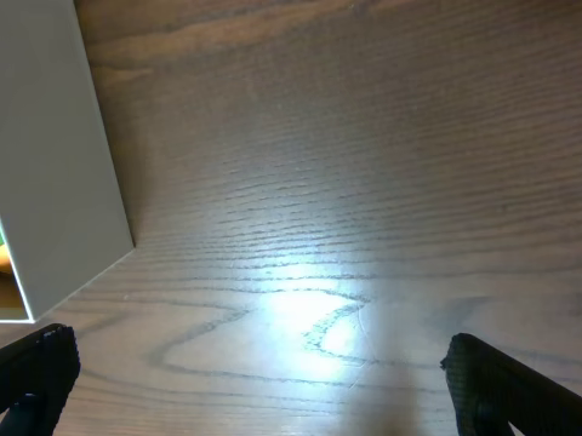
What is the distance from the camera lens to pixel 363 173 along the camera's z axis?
9.81 inches

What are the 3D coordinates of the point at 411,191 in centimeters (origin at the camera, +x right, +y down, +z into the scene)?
(7.3, -1.6, 24.8)

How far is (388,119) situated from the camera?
237 mm

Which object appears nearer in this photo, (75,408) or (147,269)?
(147,269)

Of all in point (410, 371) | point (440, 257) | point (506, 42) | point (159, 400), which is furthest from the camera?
point (159, 400)

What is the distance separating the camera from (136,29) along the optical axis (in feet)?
0.80

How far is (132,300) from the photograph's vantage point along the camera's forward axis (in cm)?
31.5

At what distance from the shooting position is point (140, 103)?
0.853 ft

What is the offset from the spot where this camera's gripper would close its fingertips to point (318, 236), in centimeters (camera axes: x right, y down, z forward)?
(2.6, -2.2, 17.3)

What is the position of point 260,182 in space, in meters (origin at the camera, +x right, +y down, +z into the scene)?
(-0.021, -0.024, 0.263)

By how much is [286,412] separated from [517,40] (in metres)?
0.30

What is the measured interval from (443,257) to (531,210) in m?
0.06

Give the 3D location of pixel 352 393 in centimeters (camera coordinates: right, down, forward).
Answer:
(4.6, 13.3, 30.3)

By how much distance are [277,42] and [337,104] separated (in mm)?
52

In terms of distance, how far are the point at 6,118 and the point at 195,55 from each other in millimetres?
114

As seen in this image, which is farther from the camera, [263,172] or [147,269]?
[147,269]

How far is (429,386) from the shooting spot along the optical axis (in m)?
0.29

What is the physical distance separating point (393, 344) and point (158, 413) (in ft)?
0.73

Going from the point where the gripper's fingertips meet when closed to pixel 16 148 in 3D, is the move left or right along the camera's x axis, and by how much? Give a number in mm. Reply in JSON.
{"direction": "left", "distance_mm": 141}

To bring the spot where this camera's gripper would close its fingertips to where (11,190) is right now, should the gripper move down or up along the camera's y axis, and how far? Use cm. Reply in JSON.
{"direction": "up", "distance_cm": 4.9}

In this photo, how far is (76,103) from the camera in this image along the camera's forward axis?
0.25 m

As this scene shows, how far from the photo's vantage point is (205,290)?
298 mm

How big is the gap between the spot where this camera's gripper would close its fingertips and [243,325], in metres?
0.21

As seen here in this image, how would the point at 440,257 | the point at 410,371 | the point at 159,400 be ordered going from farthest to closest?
the point at 159,400
the point at 410,371
the point at 440,257

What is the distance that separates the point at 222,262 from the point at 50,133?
0.462 feet

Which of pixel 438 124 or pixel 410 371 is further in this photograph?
pixel 410 371

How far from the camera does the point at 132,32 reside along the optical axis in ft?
0.81
